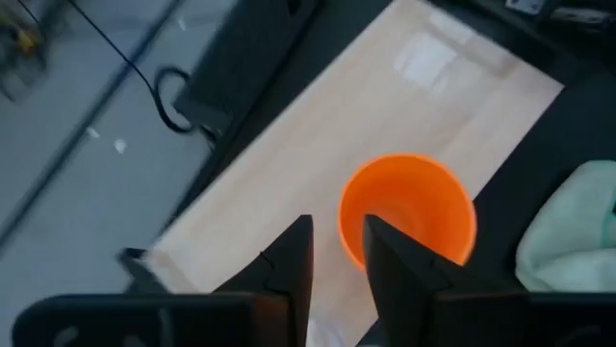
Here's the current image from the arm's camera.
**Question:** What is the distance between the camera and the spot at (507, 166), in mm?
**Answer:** Its depth is about 446 mm.

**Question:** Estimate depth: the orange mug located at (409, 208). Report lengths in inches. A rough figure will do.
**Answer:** Looks like 10 in.

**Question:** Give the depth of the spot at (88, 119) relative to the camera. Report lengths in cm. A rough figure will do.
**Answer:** Depth: 155 cm.

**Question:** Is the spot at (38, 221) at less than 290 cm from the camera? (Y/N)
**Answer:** Y

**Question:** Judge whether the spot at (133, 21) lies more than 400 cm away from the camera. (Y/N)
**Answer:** N

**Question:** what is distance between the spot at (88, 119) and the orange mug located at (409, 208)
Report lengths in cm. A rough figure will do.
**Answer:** About 179 cm, straight-line.

